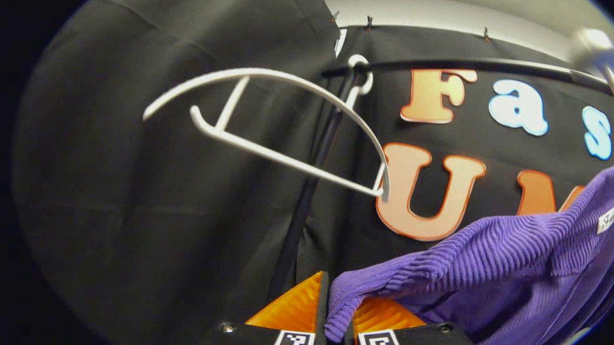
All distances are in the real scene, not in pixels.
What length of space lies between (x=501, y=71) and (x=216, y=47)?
0.538 m

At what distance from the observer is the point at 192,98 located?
0.398m

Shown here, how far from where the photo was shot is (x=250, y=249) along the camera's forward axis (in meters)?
0.627

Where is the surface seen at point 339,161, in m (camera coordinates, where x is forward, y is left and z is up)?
(0.820, -0.121, 0.048)

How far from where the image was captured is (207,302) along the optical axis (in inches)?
19.11

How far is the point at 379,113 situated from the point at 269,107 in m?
0.408

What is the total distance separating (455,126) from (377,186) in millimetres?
455

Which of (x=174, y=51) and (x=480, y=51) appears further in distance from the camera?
(x=480, y=51)

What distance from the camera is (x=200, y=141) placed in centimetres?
44.1

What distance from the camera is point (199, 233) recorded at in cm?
46.4

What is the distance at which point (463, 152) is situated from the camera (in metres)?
0.552

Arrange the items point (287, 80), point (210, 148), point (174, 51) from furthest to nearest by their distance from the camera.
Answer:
1. point (210, 148)
2. point (174, 51)
3. point (287, 80)

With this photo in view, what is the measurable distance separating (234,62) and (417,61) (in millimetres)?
435

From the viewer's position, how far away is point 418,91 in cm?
67.1

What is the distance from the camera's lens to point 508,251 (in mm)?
78

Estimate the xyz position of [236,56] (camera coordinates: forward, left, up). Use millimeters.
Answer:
(463, 189, 325)

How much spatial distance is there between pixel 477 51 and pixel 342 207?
0.933 metres

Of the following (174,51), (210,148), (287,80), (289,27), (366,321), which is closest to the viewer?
(366,321)

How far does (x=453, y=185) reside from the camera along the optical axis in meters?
0.560

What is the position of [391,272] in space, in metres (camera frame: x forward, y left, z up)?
(0.103, -0.044, -0.063)

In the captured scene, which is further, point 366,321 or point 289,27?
point 289,27

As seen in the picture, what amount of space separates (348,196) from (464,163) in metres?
0.442
